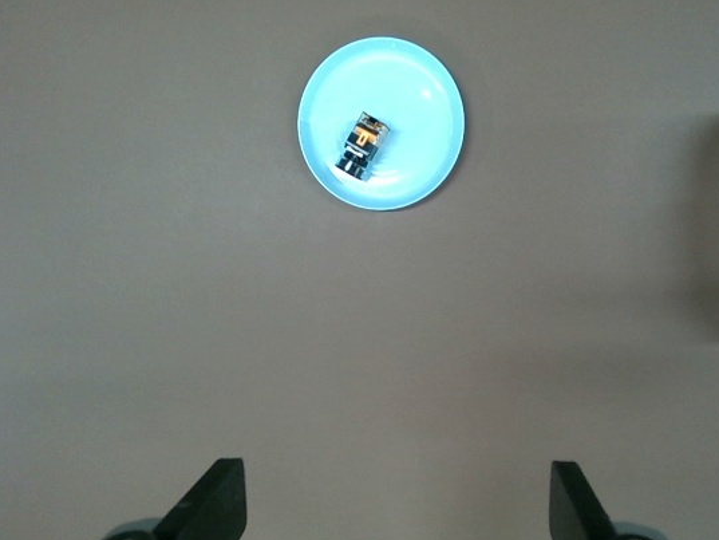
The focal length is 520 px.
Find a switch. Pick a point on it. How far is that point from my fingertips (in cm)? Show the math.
Where the fingertips would meet: pixel (397, 490), depth ≈ 16.4 cm
Switch: pixel (362, 142), depth ≈ 55.3 cm
Forward = object depth − fingertip depth = 55.3 − 16.4 = 38.9 cm
Right of the fingertips ≈ -6.2 cm
Down from the fingertips ≈ -22.3 cm
Straight-line distance = √(forward² + right² + down²) = √(38.9² + (-6.2)² + (-22.3)²) = 45.3 cm
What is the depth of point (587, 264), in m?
0.59
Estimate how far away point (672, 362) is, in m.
0.60
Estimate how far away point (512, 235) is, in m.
0.59
